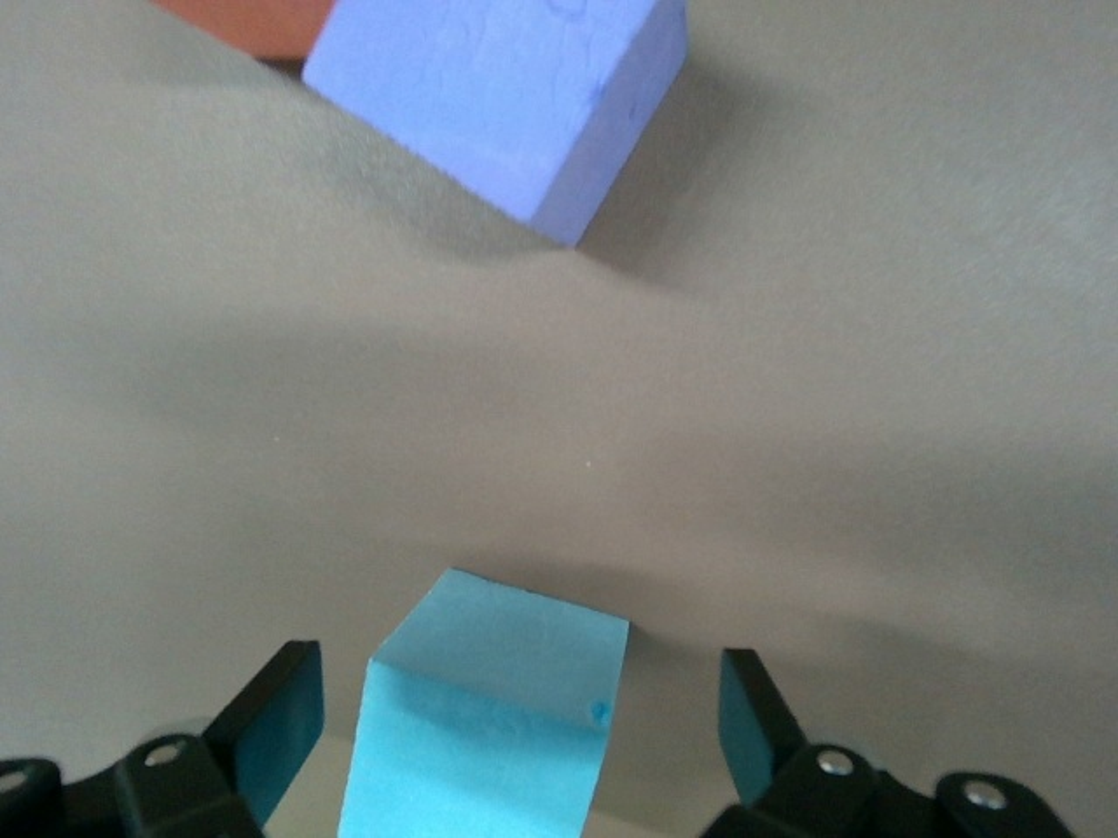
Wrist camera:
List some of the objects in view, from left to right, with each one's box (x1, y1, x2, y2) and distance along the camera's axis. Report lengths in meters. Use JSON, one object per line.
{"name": "light blue block", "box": [304, 0, 687, 244], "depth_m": 0.134}
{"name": "light blue block", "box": [339, 571, 629, 838], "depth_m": 0.163}

